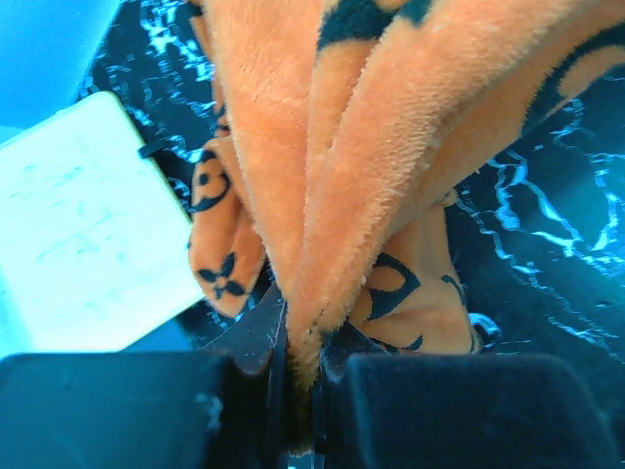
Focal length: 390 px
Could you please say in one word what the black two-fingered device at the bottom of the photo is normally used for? Grasping
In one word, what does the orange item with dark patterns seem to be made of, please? Fabric
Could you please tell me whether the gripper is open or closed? Mostly closed
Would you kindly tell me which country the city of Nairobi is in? Kenya
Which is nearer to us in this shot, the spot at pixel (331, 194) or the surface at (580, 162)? the spot at pixel (331, 194)
